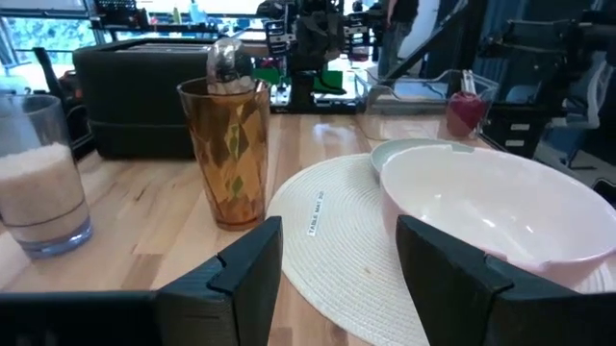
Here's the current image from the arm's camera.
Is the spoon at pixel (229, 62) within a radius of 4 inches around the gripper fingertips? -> nope
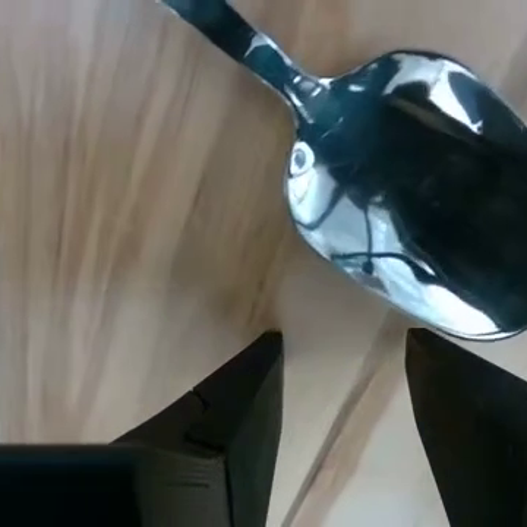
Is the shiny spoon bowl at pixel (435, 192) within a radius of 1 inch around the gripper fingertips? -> nope
